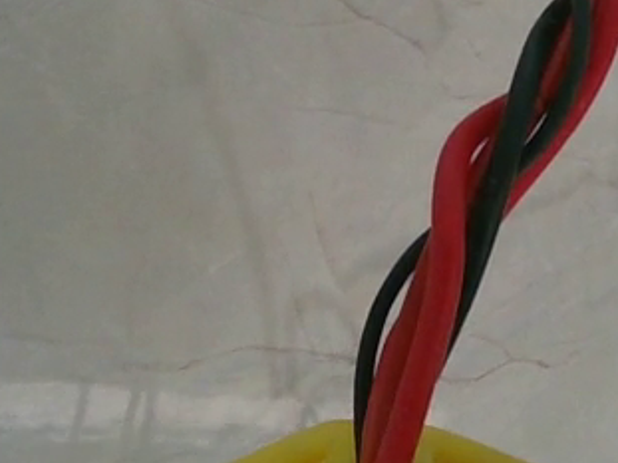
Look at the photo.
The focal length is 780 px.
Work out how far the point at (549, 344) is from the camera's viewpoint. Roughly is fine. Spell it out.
Nineteen centimetres
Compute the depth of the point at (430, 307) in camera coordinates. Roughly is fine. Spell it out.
Seven centimetres
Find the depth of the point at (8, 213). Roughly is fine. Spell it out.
Fourteen centimetres
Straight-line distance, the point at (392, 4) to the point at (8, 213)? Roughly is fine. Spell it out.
Eight centimetres
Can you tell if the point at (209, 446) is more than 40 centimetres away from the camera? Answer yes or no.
No
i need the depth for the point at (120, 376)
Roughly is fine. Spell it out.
Fifteen centimetres
